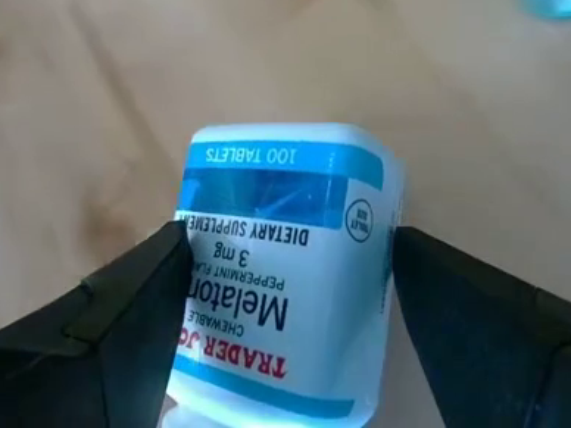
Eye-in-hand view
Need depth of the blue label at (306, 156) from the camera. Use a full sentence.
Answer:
The distance from the camera to the blue label at (306, 156) comes out to 9.1 centimeters.
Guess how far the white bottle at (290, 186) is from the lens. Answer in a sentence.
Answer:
The distance between the lens and the white bottle is 9.1 centimeters.
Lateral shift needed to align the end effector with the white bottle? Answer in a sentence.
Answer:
To be in line with the white bottle, the fingertips should slide 0.4 centimeters to the left.
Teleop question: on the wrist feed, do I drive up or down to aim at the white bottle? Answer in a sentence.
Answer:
To be aimed dead at the white bottle, I should move in my camera view up.
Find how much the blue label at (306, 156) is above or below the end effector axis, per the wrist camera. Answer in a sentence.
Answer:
The up/down offset of the blue label at (306, 156) from the tool axis, in the gripper's own frame, is 2.6 centimeters up.
